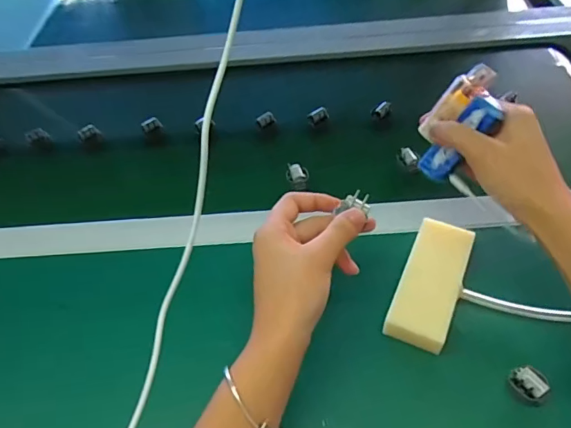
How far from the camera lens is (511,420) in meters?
0.359

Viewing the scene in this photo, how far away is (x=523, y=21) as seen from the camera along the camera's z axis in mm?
731

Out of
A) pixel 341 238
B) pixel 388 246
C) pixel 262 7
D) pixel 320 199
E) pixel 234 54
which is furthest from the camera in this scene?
pixel 262 7

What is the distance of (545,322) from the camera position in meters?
0.368

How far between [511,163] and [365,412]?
0.231 m

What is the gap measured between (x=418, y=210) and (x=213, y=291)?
0.232 metres

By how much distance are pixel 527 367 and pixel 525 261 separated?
0.086 metres

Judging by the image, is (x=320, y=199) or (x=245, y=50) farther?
(x=245, y=50)

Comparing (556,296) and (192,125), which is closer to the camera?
(556,296)

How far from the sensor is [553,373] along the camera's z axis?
358mm

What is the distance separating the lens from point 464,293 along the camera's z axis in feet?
1.340

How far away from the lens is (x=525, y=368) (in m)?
0.364

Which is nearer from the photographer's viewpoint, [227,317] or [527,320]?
[527,320]

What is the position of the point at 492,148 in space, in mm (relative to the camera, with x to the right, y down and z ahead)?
(165, -52, 363)

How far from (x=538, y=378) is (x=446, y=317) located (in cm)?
7.9

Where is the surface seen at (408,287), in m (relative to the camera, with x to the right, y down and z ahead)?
(0.106, 0.064, 0.396)

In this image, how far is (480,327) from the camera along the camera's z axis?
39.3 cm

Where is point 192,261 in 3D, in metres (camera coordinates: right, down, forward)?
(-0.095, 0.049, 0.469)

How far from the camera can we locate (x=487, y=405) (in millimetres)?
367

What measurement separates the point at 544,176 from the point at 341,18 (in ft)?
2.149

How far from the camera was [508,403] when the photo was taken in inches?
14.37

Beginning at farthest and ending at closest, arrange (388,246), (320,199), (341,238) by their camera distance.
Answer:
(388,246) > (320,199) > (341,238)

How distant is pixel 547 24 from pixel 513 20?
0.050m
